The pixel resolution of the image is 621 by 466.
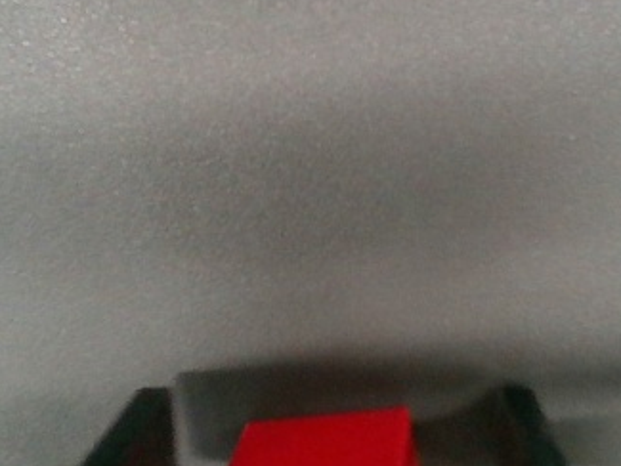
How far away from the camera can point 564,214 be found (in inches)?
5.26

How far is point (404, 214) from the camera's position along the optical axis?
13.8 centimetres

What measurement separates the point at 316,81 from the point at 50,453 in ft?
0.33

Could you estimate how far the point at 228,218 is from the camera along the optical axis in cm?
14.4

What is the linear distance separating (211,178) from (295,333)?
0.114 ft

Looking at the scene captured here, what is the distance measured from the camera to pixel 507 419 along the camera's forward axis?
0.473ft

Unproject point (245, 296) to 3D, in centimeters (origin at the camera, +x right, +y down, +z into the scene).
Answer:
(-1.2, 1.2, 14.9)

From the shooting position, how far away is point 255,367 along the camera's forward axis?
15.3cm

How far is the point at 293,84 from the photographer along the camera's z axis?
135mm

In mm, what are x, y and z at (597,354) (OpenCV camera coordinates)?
(55, 23, 140)

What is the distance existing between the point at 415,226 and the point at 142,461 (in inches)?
2.64

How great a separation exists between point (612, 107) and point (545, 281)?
3.5cm

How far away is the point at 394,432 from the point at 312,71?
0.07m

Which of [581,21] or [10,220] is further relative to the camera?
[10,220]

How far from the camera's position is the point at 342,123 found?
135 mm

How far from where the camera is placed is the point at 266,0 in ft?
0.43

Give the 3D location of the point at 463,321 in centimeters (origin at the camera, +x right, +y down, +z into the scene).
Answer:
(3.0, 1.7, 14.3)

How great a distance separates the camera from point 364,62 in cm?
13.1

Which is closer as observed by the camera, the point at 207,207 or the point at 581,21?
the point at 581,21

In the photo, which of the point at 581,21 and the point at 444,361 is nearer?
the point at 581,21

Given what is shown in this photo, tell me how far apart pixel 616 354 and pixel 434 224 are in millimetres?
43
